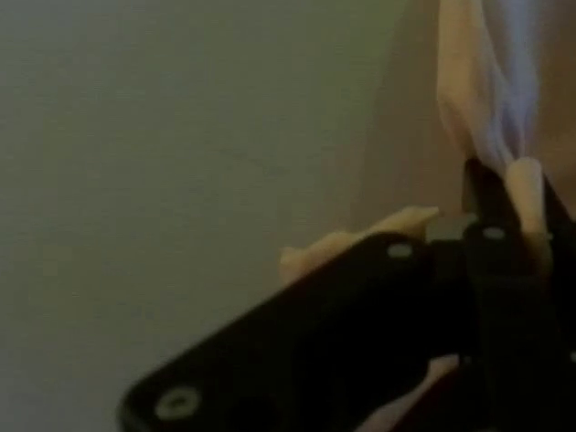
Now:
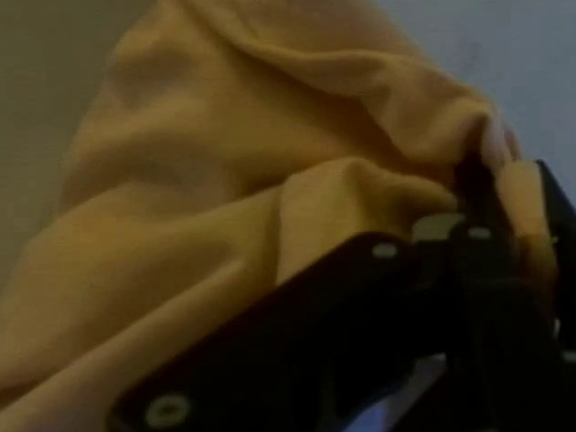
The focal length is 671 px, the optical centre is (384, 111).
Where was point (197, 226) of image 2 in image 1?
out of view
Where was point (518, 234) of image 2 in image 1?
on the gripper
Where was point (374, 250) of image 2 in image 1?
on the gripper
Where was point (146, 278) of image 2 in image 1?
out of view
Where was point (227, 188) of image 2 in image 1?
out of view
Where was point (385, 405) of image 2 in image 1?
on the gripper
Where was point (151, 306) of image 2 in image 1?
out of view
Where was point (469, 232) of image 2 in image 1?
on the gripper
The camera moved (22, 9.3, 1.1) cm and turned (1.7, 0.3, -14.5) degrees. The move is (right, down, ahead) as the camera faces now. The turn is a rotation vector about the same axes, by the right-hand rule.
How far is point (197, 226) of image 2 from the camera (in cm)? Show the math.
Same point in image 1: out of view, so can't triangulate
Estimated depth ~ 15.6 cm
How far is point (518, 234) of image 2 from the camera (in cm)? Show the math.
Same point in image 1: it moves with the camera, so can't triangulate
Estimated depth ~ 13.8 cm
